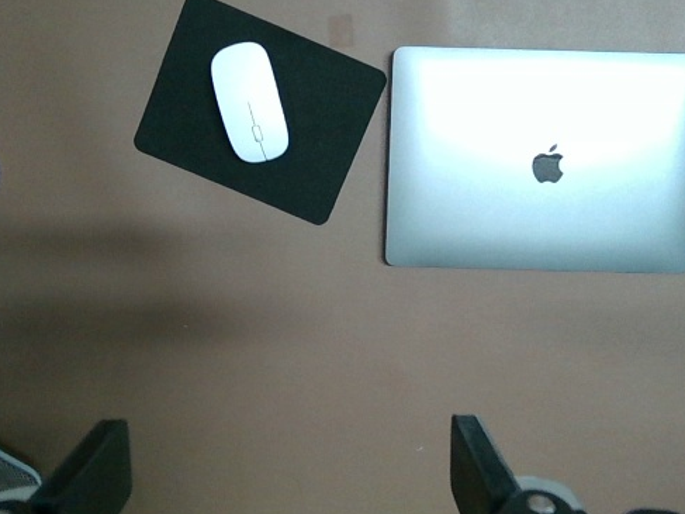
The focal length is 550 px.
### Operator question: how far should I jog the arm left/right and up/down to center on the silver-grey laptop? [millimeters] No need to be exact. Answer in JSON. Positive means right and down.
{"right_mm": 211, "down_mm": -91}

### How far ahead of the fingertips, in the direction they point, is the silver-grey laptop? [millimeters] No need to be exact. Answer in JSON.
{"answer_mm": 367}

